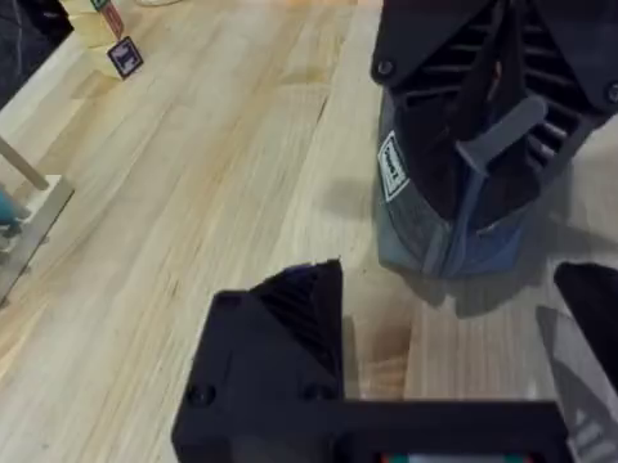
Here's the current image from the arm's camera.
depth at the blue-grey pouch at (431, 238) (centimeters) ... 22.1
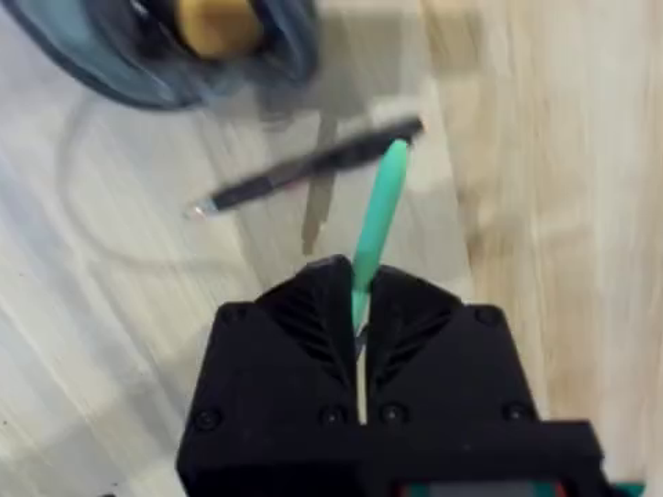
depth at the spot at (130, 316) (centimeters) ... 32.4
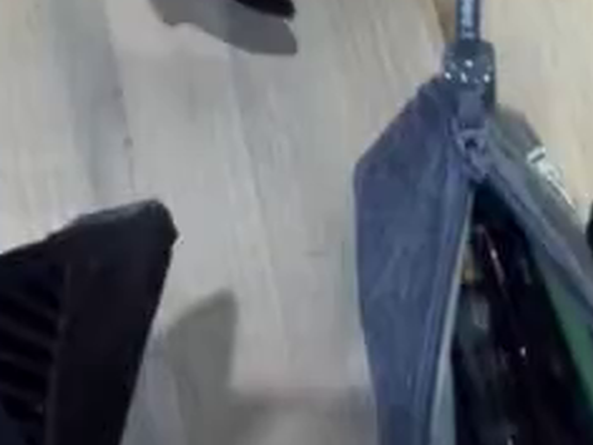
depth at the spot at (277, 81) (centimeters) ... 38.6
